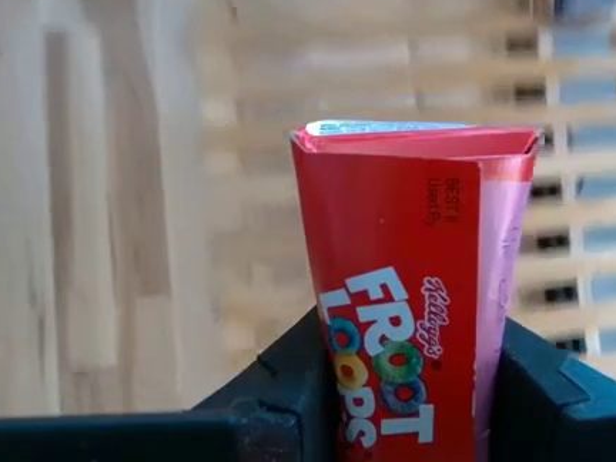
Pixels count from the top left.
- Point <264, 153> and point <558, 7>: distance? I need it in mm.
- I'd say 167 millimeters.
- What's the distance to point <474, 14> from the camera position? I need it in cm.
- 24.0 centimeters.
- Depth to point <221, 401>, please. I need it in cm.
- Estimated at 6.2 centimeters.
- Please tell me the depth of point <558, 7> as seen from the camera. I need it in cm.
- I'd say 22.4 centimeters.
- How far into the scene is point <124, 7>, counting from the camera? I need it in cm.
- Depth: 41.8 centimeters.
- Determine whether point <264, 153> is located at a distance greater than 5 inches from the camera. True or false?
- true
